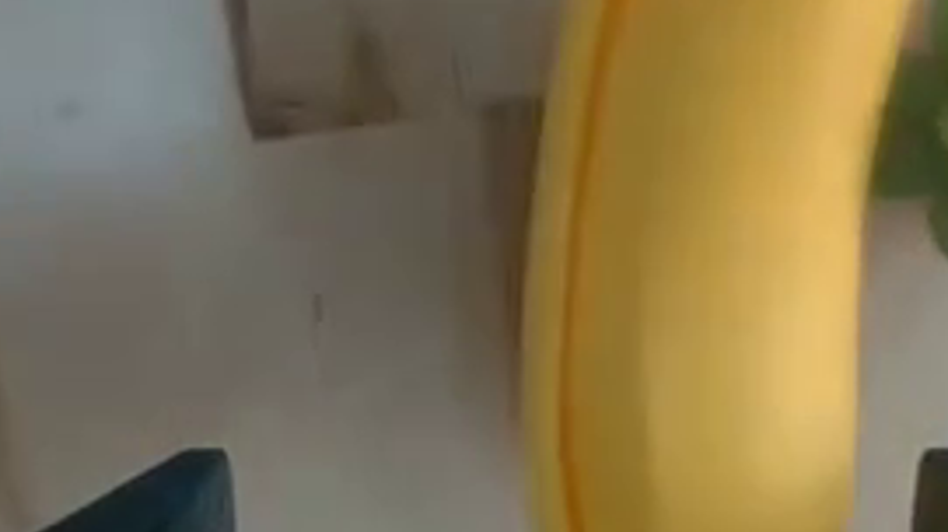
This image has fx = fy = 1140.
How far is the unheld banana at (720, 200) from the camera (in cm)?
10.4
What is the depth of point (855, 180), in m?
0.100
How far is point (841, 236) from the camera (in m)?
0.101
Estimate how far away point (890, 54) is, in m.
0.098
